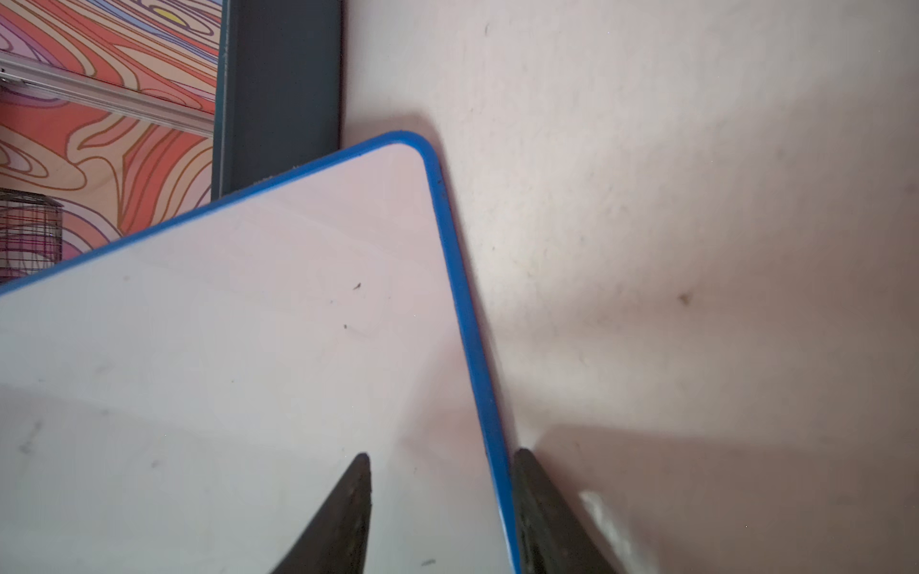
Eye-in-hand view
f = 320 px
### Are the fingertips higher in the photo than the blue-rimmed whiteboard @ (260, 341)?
No.

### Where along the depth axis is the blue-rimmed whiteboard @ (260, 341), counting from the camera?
13.5 cm.

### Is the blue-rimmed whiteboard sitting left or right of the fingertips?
Left.

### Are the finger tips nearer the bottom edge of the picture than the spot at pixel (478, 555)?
No.

